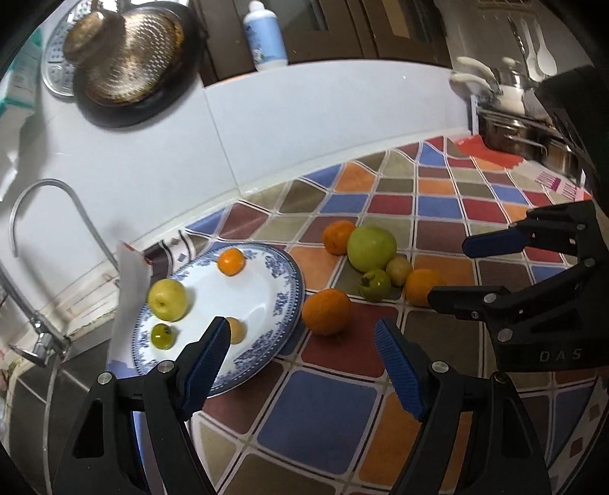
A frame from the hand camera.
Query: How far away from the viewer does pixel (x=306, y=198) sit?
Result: 39.6cm
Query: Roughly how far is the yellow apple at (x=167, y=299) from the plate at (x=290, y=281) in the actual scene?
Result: 13.7cm
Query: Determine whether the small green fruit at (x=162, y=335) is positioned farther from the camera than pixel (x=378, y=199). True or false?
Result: false
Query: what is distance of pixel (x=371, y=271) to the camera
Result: 20.2cm
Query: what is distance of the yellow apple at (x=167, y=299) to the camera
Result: 22.0cm
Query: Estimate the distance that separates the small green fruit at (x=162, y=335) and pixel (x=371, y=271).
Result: 21.7cm
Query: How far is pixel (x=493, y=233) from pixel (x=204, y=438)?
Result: 26.8cm
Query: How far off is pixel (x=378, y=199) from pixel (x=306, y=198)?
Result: 12.3cm
